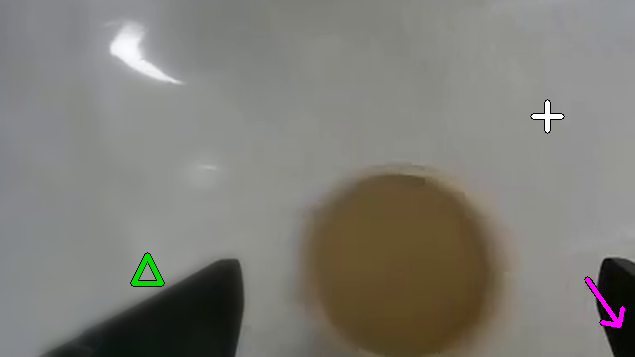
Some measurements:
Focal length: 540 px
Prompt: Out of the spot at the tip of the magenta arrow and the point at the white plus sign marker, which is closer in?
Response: spot at the tip of the magenta arrow

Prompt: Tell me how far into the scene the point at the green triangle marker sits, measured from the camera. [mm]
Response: 258

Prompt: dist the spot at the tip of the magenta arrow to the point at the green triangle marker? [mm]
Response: 212

